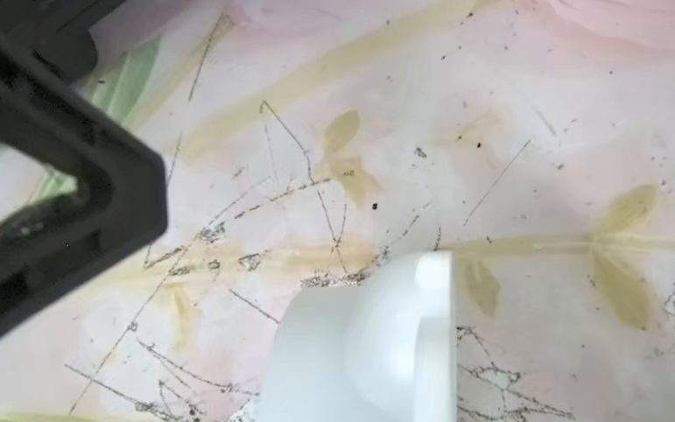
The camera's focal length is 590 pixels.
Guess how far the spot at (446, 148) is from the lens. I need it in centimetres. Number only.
22.6

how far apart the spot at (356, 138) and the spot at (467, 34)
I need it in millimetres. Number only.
60

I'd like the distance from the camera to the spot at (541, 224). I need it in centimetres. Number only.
20.8

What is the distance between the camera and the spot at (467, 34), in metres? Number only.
0.237

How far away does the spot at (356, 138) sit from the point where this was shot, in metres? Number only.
0.237

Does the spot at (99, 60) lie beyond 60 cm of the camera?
No.

